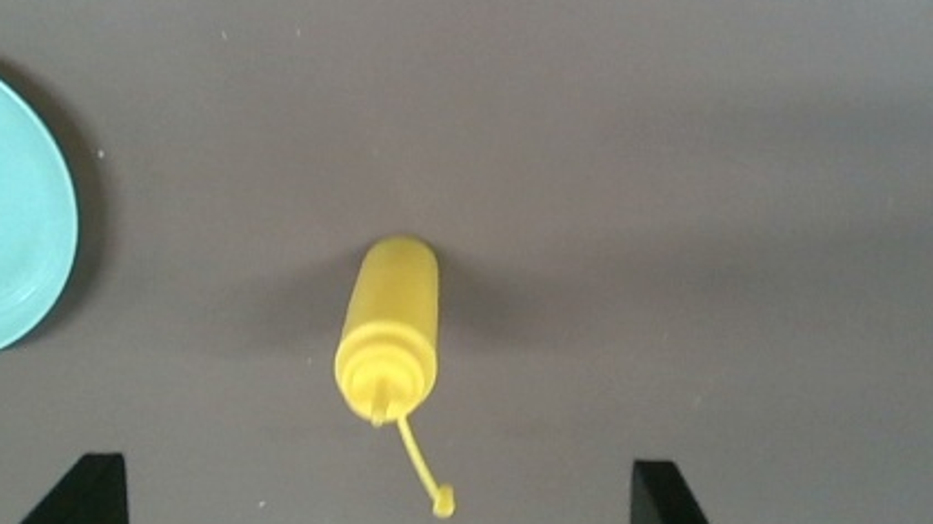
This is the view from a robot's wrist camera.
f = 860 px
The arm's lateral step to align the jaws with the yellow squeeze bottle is 0.5 inches left.
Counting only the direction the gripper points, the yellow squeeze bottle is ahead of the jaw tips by 8.5 inches.
